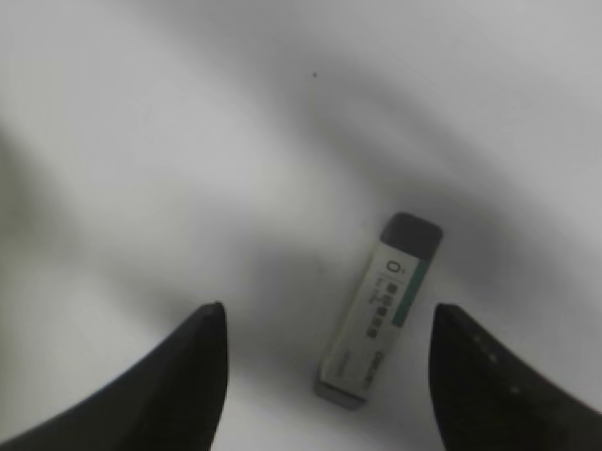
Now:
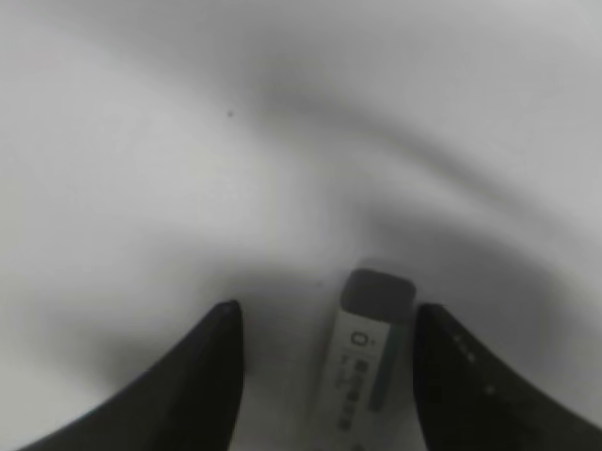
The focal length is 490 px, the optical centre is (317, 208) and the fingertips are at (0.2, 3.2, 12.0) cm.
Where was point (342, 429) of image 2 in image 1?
[369, 336]
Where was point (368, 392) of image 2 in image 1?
[394, 310]
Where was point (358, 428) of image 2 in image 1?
[382, 337]
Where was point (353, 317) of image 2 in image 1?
[390, 249]
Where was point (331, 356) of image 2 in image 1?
[368, 278]
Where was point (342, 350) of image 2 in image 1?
[378, 274]
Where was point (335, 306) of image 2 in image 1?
[374, 242]
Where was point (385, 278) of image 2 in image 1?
[420, 222]
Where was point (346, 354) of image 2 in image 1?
[381, 277]
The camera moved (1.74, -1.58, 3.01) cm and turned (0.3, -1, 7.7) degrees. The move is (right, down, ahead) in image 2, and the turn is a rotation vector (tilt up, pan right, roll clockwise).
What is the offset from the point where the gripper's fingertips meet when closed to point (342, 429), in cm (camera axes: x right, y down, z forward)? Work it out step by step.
Match in image 1: (369, 336)
Lens distortion: small
Without the rotation = (369, 336) rotated by (-0.3, 1, -7.7) degrees = (395, 330)
Disparity in y = 330 - 429 = -99 px
Pixels from centre = 330 - 208 = 122 px
Depth = (focal length · move down - pixels from centre · move ahead) / disparity = (490 · (-1.58) - 122 · 3.01) / (-99) = (-774.2 - 367.22) / (-99) = -1141.42 / (-99) = 11.5 cm
Right of the camera = (x - centre x) · depth / focal length = (342 - 317) · 11.5 / 490 = 0.6 cm
Down from the camera = (y - centre y) · depth / focal length = (429 - 208) · 11.5 / 490 = 5.2 cm
Offset = (right, down, depth) - fingertips = (0.6, 5.2, 11.5) - (0.2, 3.2, 12.0) = (0.4, 2.0, -0.5) cm
Would the fingertips close on that exact spot? maybe
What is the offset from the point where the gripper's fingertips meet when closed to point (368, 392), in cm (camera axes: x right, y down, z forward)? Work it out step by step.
Match in image 1: (394, 310)
Lens distortion: small
Without the rotation = (394, 310) rotated by (-0.3, 1, -7.7) degrees = (416, 301)
Disparity in y = 301 - 392 = -91 px
Pixels from centre = 301 - 208 = 93 px
Depth = (focal length · move down - pixels from centre · move ahead) / disparity = (490 · (-1.58) - 93 · 3.01) / (-91) = (-774.2 - 279.93) / (-91) = -1054.13 / (-91) = 11.6 cm
Right of the camera = (x - centre x) · depth / focal length = (368 - 317) · 11.6 / 490 = 1.2 cm
Down from the camera = (y - centre y) · depth / focal length = (392 - 208) · 11.6 / 490 = 4.4 cm
Offset = (right, down, depth) - fingertips = (1.2, 4.4, 11.6) - (0.2, 3.2, 12.0) = (1.0, 1.2, -0.4) cm
Would the fingertips close on that exact spot? yes
